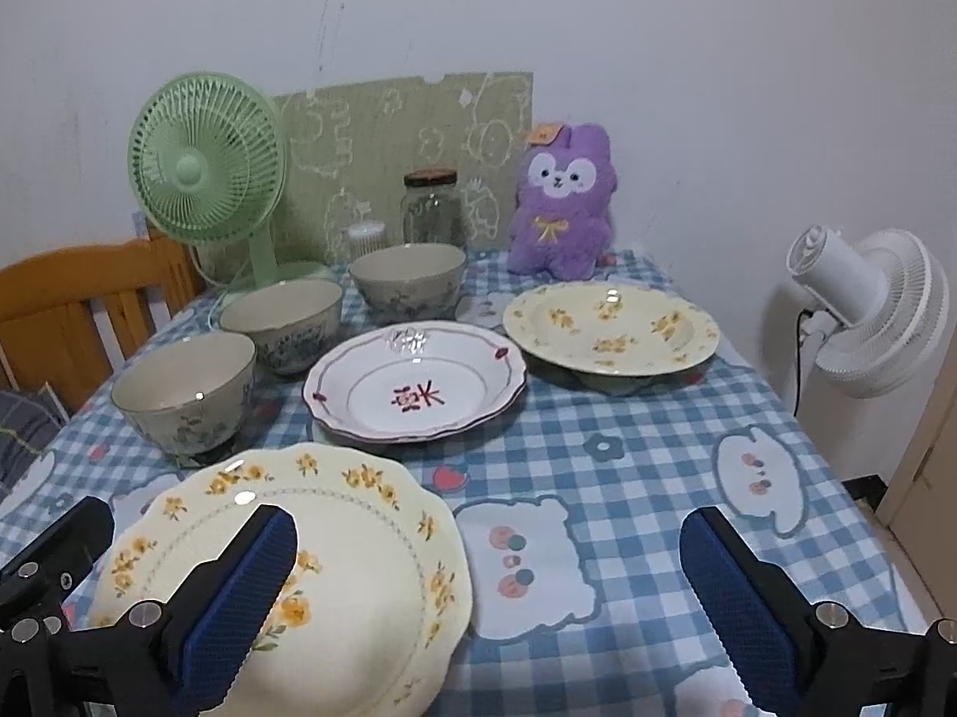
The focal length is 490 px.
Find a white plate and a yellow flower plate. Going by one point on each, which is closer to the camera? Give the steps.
White plate: at (427, 379), depth ≈ 41.8 cm
Yellow flower plate: at (580, 326), depth ≈ 49.3 cm
Depths: 41.8 < 49.3
Closer to the camera: white plate
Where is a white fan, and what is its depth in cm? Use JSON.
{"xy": [879, 326], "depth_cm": 53.6}
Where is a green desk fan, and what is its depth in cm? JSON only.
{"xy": [207, 161], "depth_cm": 42.6}
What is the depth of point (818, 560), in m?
0.229
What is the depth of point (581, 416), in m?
0.372
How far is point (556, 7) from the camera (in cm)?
53.7
